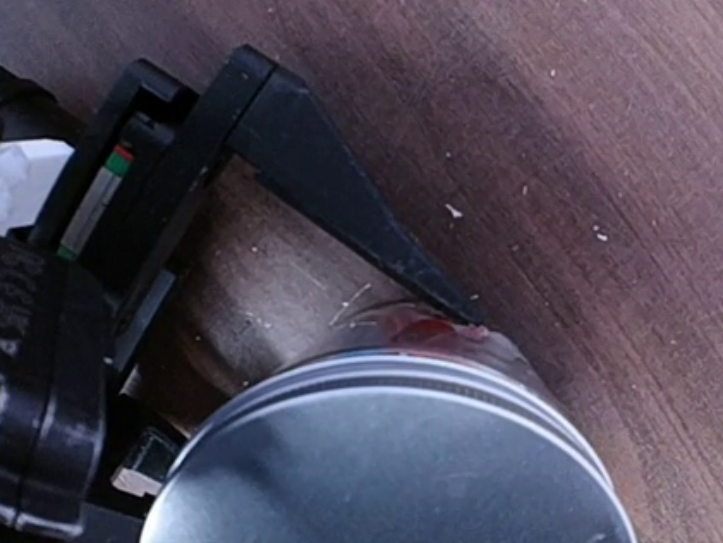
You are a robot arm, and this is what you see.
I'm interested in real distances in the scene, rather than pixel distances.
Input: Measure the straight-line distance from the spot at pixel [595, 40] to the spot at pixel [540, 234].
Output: About 6.8 centimeters, straight-line.
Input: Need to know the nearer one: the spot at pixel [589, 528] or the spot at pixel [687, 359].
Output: The spot at pixel [589, 528] is nearer.
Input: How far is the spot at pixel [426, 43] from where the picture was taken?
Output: The depth is 17.9 centimeters.
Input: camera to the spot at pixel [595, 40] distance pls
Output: 17.1 centimeters.
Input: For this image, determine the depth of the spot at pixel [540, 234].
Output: The camera is 17.7 centimeters from the spot at pixel [540, 234].
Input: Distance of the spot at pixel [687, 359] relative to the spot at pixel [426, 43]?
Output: approx 13.5 centimeters
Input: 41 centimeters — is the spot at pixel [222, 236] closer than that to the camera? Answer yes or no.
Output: yes
